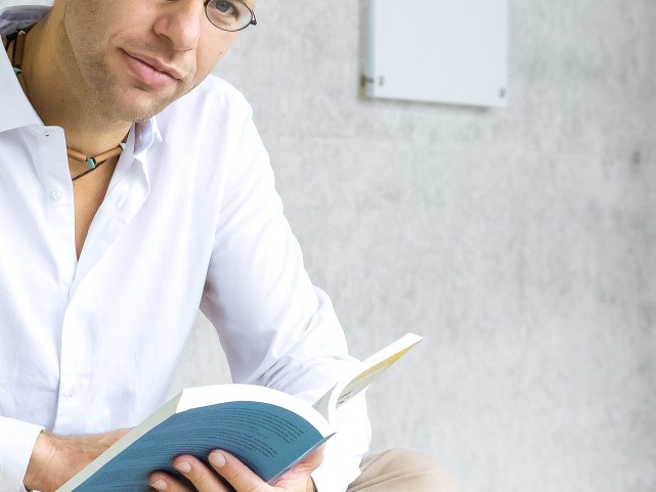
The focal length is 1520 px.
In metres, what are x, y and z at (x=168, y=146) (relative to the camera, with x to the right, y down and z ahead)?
(-0.22, -0.14, 2.09)

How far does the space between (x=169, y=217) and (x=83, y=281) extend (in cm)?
17

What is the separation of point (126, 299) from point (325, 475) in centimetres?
43

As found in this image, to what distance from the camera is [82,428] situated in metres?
1.99

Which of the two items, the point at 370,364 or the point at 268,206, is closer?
the point at 370,364

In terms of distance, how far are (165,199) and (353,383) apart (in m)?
0.57

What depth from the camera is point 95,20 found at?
6.13 ft

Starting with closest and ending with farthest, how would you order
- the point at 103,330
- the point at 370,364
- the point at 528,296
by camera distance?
the point at 370,364 → the point at 103,330 → the point at 528,296

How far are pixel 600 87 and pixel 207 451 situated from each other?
248 centimetres

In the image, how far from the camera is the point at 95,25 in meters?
1.87

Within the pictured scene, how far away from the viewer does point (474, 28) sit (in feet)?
11.5

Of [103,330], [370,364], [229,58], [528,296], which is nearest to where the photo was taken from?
[370,364]

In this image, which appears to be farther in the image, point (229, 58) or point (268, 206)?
point (229, 58)

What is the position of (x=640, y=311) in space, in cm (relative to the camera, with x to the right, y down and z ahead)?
(77, 16, 392)

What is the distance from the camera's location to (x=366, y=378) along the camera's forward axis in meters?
1.63

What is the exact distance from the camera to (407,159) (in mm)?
3383

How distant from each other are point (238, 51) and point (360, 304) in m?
0.62

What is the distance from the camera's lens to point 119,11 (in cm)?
185

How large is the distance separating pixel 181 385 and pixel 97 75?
1.15 m

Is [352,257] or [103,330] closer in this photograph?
[103,330]

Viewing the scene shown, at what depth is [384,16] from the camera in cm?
330

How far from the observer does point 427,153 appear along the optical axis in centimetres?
343

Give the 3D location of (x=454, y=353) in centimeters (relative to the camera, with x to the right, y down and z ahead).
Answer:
(28, 24, 348)
